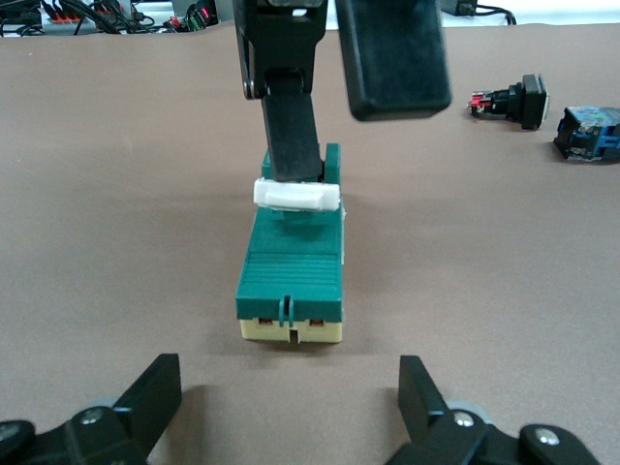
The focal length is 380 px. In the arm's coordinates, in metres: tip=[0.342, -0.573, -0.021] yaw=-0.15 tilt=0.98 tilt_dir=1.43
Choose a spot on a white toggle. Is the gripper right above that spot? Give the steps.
White toggle: pixel (294, 195)
Where the gripper would land: (289, 378)
Error right in the picture: about 0.003 m
Error up in the picture: about 0.052 m
Picture right, in the arm's axes = (cos(yaw), sin(yaw)) = (cos(-0.15), sin(-0.15)) = (0.989, -0.149)
Picture up, in the arm's axes = (-sin(yaw), cos(yaw)) = (0.149, 0.989)
Move = error right * picture right + error up * picture up = 0.003 * (0.989, -0.149) + 0.052 * (0.149, 0.989) = (0.011, 0.051) m
New position = tip + move = (0.342, -0.573) + (0.011, 0.051) = (0.353, -0.522) m
Distance to move = sqrt(0.011^2 + 0.051^2) = 0.052 m
Lined up (within 0.02 m)? 0.052 >= 0.02, so no
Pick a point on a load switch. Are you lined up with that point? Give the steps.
Load switch: pixel (291, 275)
Where the gripper would land: (289, 378)
Error right in the picture: about 0.002 m
Error up in the picture: about 0.023 m
Picture right, in the arm's axes = (cos(yaw), sin(yaw)) = (cos(-0.15), sin(-0.15)) = (0.989, -0.149)
Picture up, in the arm's axes = (-sin(yaw), cos(yaw)) = (0.149, 0.989)
Move = error right * picture right + error up * picture up = 0.002 * (0.989, -0.149) + 0.023 * (0.149, 0.989) = (0.005, 0.022) m
New position = tip + move = (0.342, -0.573) + (0.005, 0.022) = (0.347, -0.551) m
Distance to move = sqrt(0.005^2 + 0.022^2) = 0.023 m
Lined up (within 0.02 m)? 0.023 >= 0.02, so no
